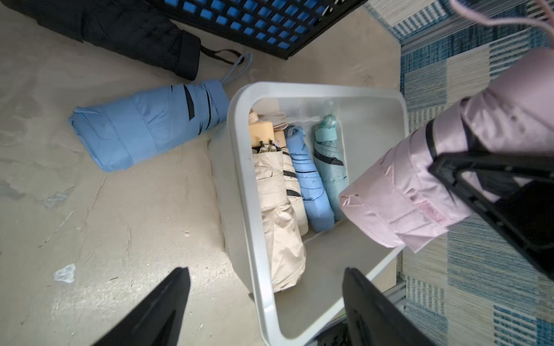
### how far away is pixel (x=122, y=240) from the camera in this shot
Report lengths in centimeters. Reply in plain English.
The camera sees pixel (x=122, y=240) at a depth of 21.7 cm.

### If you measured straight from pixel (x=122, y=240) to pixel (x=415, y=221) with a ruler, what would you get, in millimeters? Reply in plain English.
The distance of pixel (x=122, y=240) from pixel (x=415, y=221) is about 294 mm.

